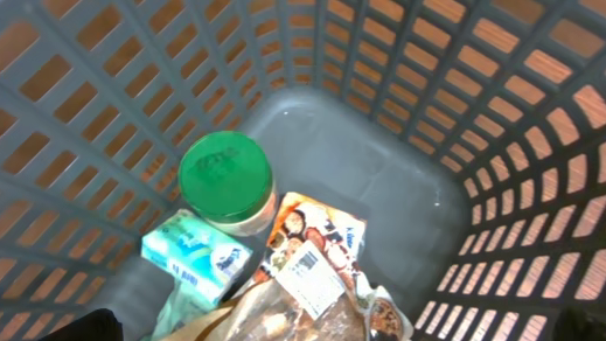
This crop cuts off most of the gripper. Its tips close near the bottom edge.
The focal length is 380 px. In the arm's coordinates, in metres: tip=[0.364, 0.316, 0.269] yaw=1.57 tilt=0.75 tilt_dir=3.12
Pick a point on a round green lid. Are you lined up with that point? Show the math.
Round green lid: pixel (223, 168)
Spot straight below the gripper: (314, 318)
Gap right in the image ≈ -0.067 m
Gap up in the image ≈ 0.104 m
Image right, in the arm's axes = (cos(yaw), sin(yaw)) = (cos(1.57), sin(1.57)) = (0.001, 1.000)
Image up, in the arm's axes = (-sin(yaw), cos(yaw)) = (-1.000, 0.001)
Move = gap right * image right + gap up * image up = -0.067 * (0.001, 1.000) + 0.104 * (-1.000, 0.001) = (-0.104, -0.067) m
Target = tip + move = (0.364, 0.316) + (-0.104, -0.067) = (0.260, 0.249) m
Length of the move = sqrt((-0.104)^2 + (-0.067)^2) = 0.124 m
Lined up (within 0.02 m)? 0.124 >= 0.02, so no
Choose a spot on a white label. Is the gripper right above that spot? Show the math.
White label: pixel (310, 279)
Spot straight below the gripper: (314, 318)
Gap right in the image ≈ -0.003 m
Gap up in the image ≈ 0.028 m
Image right, in the arm's axes = (cos(yaw), sin(yaw)) = (cos(1.57), sin(1.57)) = (0.001, 1.000)
Image up, in the arm's axes = (-sin(yaw), cos(yaw)) = (-1.000, 0.001)
Move = gap right * image right + gap up * image up = -0.003 * (0.001, 1.000) + 0.028 * (-1.000, 0.001) = (-0.028, -0.003) m
Target = tip + move = (0.364, 0.316) + (-0.028, -0.003) = (0.336, 0.313) m
Length of the move = sqrt((-0.028)^2 + (-0.003)^2) = 0.028 m
Lined up (within 0.02 m)? 0.028 >= 0.02, so no
